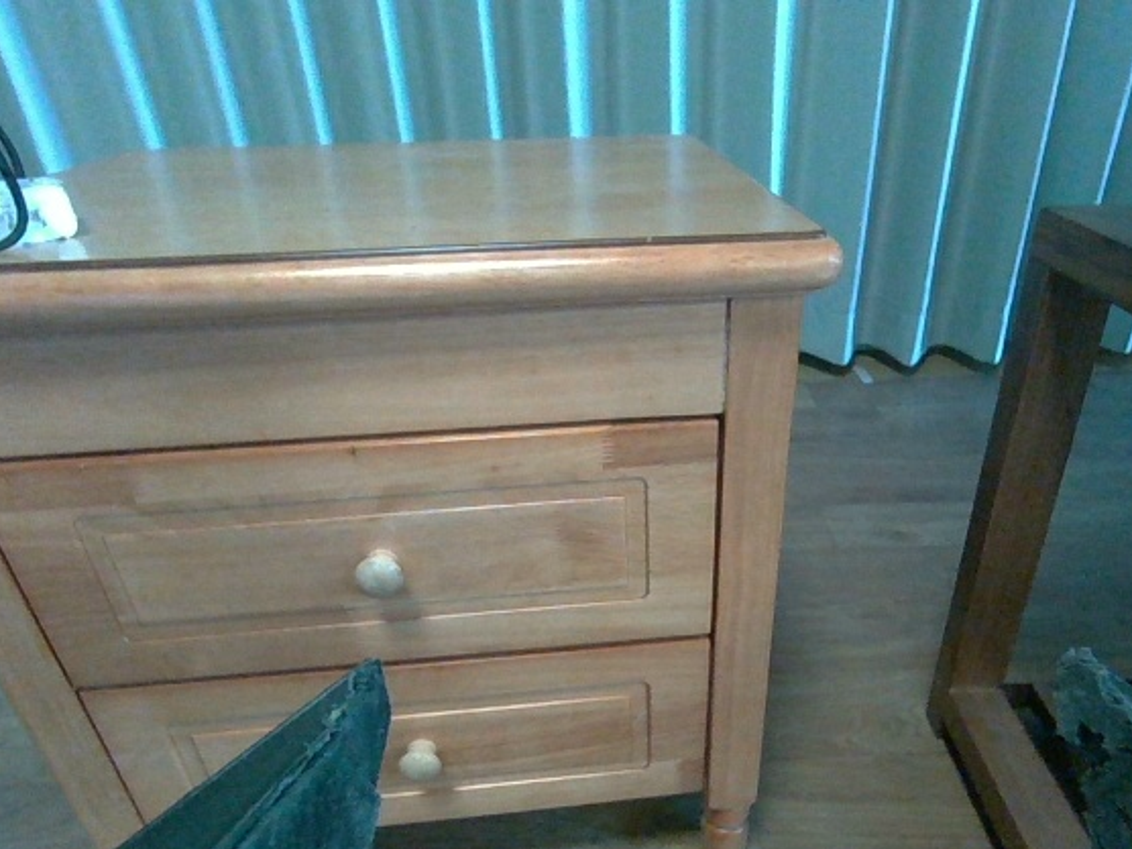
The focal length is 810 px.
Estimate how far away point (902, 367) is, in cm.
142.9
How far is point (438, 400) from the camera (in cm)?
39.5
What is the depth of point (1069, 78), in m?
1.210
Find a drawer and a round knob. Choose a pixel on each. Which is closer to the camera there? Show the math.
Drawer: pixel (178, 564), depth ≈ 42.2 cm
Round knob: pixel (418, 764), depth ≈ 50.0 cm
Depths: 42.2 < 50.0
Answer: drawer
